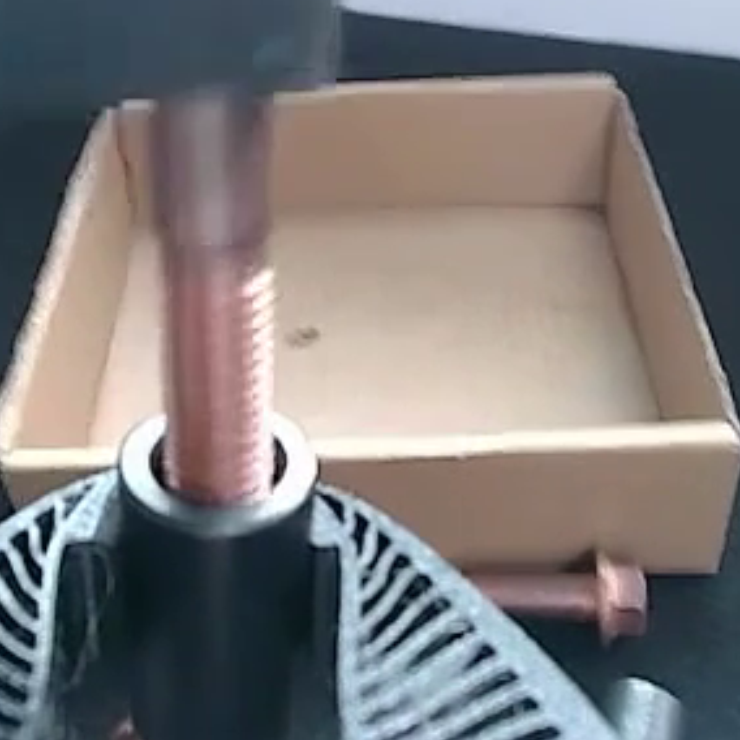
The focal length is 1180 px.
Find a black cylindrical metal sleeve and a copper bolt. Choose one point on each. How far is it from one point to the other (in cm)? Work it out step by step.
Black cylindrical metal sleeve: at (214, 577), depth ~ 11.4 cm
Copper bolt: at (608, 595), depth ~ 24.7 cm
Offset in the image plane ~ 8.6 cm
Depth offset = 24.7 - 11.4 = 13.3 cm
Total distance = sqrt(offset in the image plane**2 + depth offset**2) = sqrt(8.6**2 + 13.3**2) = 15.8 cm
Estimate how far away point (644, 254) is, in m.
0.316
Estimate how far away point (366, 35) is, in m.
0.470
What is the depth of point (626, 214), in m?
0.336
